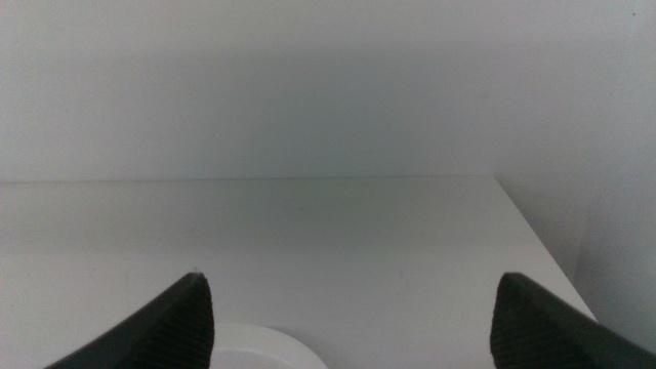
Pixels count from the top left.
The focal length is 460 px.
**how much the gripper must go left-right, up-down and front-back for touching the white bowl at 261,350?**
Left: 5.9cm, then down: 17.5cm, then forward: 19.3cm

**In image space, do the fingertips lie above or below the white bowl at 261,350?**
Above

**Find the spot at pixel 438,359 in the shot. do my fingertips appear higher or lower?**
Higher

